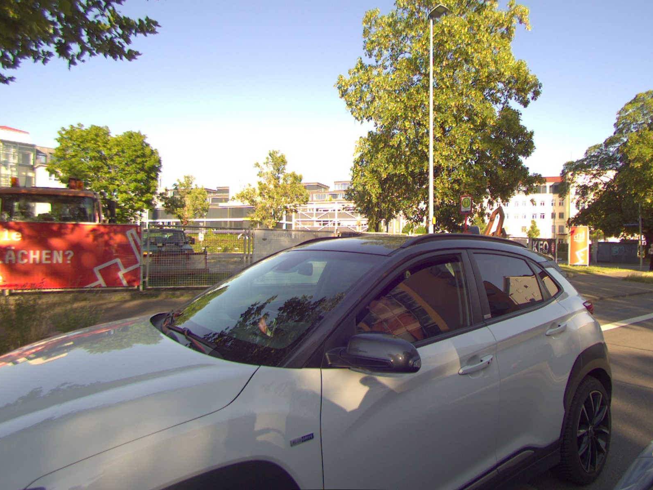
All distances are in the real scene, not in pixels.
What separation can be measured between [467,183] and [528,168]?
11.5 ft

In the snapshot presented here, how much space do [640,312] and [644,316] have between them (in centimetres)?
38

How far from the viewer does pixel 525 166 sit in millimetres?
16393

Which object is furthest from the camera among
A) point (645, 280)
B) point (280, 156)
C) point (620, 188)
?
point (620, 188)

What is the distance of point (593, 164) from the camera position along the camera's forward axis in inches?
1487

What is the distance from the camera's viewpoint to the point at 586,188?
3822cm

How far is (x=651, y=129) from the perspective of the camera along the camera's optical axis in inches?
789

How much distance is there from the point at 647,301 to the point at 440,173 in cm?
893

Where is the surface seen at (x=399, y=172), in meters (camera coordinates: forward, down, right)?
(16.29, -2.83, 2.99)

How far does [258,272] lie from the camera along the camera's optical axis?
2.44 m

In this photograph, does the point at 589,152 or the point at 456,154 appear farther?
the point at 589,152

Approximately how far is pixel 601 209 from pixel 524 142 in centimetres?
2868

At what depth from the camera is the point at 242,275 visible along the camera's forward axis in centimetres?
250

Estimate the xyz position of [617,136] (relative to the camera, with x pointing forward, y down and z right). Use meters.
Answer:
(36.51, -9.64, 26.92)

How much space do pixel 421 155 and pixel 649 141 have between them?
1322 cm

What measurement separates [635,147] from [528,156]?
30.7 feet

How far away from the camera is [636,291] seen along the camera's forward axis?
45.5 feet

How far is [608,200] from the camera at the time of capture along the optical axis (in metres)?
40.8

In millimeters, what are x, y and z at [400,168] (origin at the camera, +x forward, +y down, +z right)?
(16008, -2930, 2956)

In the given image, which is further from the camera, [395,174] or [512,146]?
[395,174]

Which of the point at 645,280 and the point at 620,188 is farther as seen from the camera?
the point at 620,188

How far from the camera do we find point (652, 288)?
14.7 metres

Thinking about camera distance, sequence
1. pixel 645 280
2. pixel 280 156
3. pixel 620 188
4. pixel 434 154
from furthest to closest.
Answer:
pixel 620 188 > pixel 280 156 > pixel 645 280 > pixel 434 154
